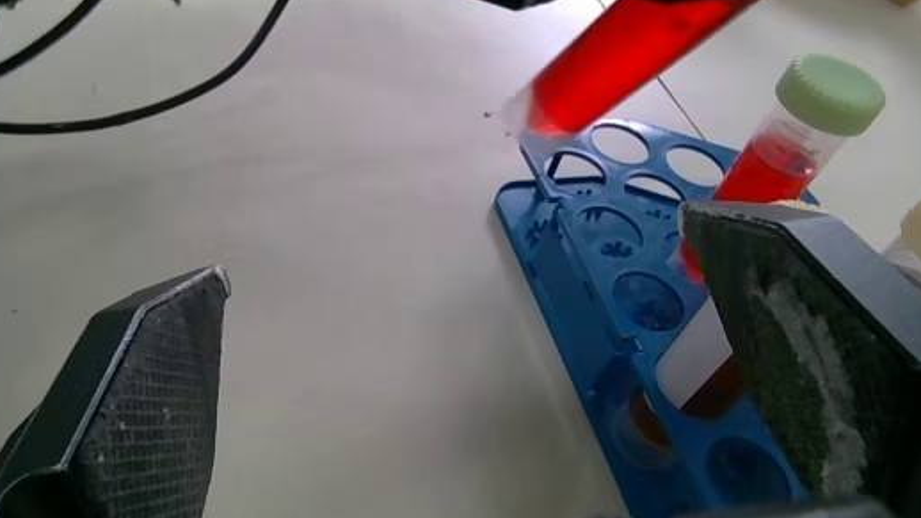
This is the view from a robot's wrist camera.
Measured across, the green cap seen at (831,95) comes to 29 millimeters.
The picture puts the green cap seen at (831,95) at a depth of 216 millimeters.
